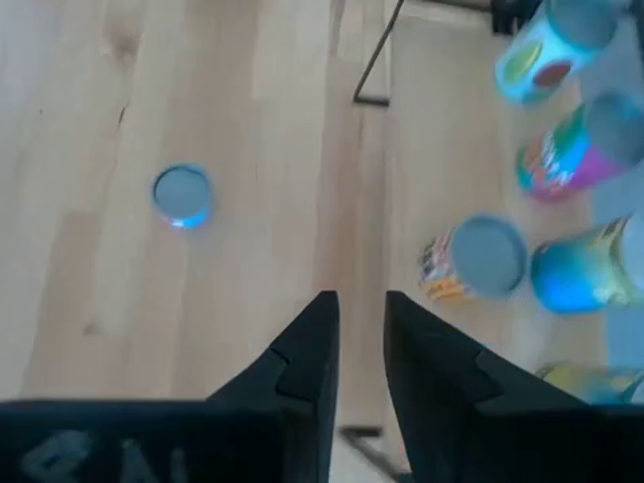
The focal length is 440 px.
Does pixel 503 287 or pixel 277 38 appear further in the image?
pixel 277 38

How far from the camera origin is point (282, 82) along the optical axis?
0.553 m

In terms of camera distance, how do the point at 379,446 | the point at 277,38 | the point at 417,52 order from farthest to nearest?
1. the point at 277,38
2. the point at 379,446
3. the point at 417,52

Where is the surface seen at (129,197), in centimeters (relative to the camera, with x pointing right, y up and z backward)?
(-21.8, 4.9, -48.2)

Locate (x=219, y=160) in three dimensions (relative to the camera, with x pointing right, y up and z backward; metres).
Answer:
(-0.123, 0.097, -0.513)

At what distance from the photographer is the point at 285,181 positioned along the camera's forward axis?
0.522m

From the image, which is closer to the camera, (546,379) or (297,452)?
(297,452)

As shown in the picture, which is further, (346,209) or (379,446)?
(346,209)

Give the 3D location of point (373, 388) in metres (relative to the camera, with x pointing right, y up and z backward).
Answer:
(0.057, -0.163, -0.483)

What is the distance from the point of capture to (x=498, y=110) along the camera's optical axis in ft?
1.378

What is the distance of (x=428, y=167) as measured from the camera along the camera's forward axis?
0.391 metres

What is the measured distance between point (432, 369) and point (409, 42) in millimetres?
415

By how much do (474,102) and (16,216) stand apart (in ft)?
1.606

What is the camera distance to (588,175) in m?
0.349

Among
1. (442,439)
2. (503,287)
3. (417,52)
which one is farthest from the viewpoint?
(417,52)

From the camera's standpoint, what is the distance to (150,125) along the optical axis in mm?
507

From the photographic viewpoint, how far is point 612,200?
1669mm

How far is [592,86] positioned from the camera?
1.792 meters

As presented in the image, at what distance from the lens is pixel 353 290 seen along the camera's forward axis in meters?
0.506

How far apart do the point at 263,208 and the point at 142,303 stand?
6.70 inches

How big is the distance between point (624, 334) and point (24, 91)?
1819 mm

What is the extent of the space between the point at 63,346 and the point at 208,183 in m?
0.226

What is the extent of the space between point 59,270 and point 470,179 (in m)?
0.427
